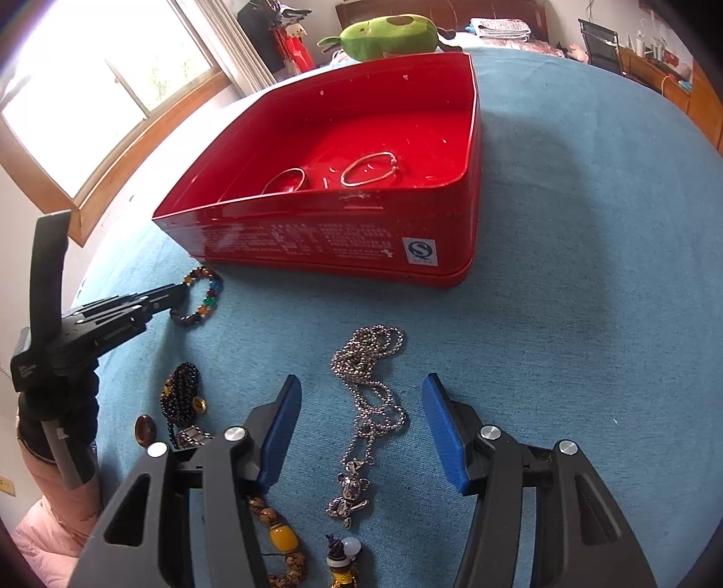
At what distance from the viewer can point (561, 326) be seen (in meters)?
0.116

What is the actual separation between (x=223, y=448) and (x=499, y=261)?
157 millimetres

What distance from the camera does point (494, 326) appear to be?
129 millimetres

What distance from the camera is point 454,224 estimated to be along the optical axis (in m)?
0.105

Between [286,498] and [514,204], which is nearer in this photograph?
[286,498]

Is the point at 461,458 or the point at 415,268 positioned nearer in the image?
the point at 461,458

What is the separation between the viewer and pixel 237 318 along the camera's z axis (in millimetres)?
184

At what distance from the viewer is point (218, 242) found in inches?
7.06

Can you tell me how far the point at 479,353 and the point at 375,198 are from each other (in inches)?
3.40

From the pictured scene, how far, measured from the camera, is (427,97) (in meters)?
0.225

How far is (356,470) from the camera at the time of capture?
11.9 centimetres

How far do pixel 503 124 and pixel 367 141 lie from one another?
0.136 m

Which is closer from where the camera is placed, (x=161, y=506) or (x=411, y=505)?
(x=161, y=506)

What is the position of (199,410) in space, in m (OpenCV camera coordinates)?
(-0.110, 0.069, 0.158)

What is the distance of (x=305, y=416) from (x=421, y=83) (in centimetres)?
31.3

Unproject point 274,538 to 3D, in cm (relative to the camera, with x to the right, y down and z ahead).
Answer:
(-4.5, 11.9, 10.3)

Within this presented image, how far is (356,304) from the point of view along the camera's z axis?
0.521 ft
